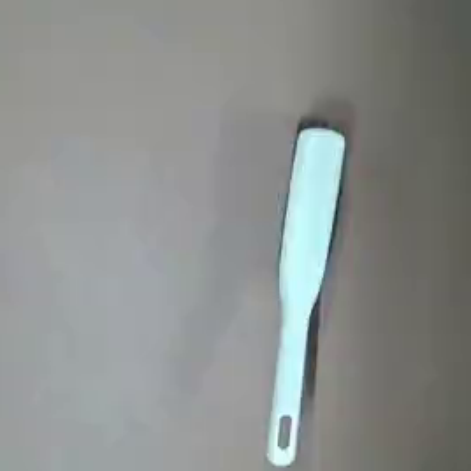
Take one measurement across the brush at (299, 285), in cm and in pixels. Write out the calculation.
Actual size ≈ 27.3 cm
Edges: (273, 462), (324, 126)
Size in the image = √((324 - 273)² + (462 - 126)²) = 340 px
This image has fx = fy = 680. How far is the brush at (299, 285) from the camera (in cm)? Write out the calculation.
Depth = focal length · actual size / size in the image = 680 · 27.3 / 340 = 54.6 cm
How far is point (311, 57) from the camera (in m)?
0.57
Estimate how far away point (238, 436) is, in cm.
64.4
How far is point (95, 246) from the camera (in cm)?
60.6
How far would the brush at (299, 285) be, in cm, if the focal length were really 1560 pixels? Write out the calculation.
Depth = focal length · actual size / size in the image = 1560 · 27.3 / 340 = 125.3 cm
